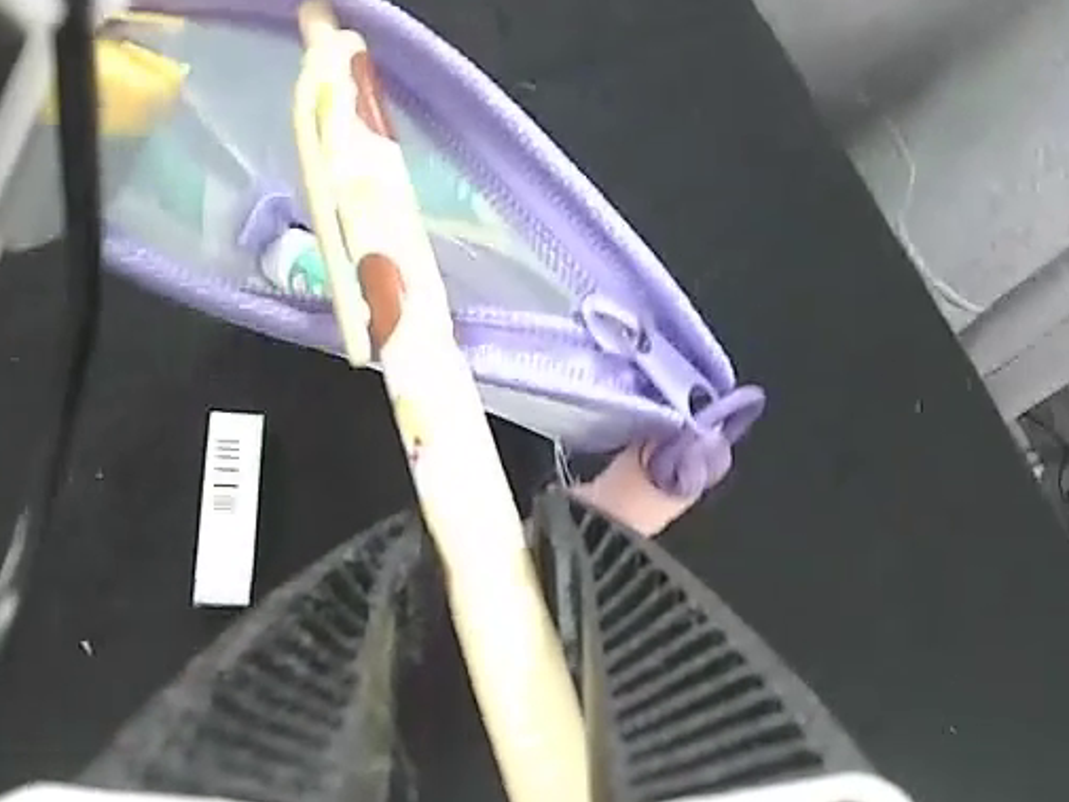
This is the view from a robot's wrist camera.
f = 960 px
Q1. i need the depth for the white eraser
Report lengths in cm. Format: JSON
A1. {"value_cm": 31}

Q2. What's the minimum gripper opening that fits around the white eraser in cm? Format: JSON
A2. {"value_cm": 2}

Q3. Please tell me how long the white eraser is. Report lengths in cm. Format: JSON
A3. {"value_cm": 6}

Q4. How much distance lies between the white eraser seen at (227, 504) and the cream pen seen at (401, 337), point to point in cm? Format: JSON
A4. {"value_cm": 20}

